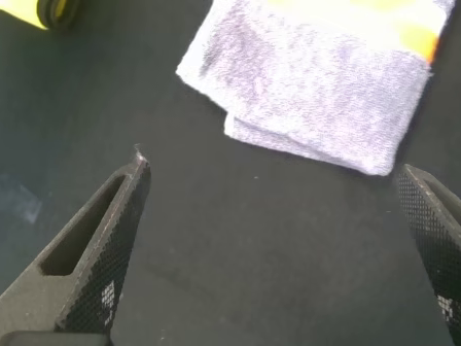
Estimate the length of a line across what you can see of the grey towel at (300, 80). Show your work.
Real span ~ 17.0 cm
Edges: (188, 50), (413, 112)
Span in the image = sqrt((413 - 188)**2 + (112 - 50)**2) = 233 px
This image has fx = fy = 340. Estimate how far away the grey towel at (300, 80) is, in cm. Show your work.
Depth = focal length * real span / span in the image = 340 * 17.0 / 233 = 24.8 cm
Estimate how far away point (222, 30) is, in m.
0.243
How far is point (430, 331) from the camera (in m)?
0.285
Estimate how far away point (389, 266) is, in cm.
28.8
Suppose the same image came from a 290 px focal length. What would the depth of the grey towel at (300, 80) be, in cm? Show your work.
Depth = focal length * real span / span in the image = 290 * 17.0 / 233 = 21.2 cm
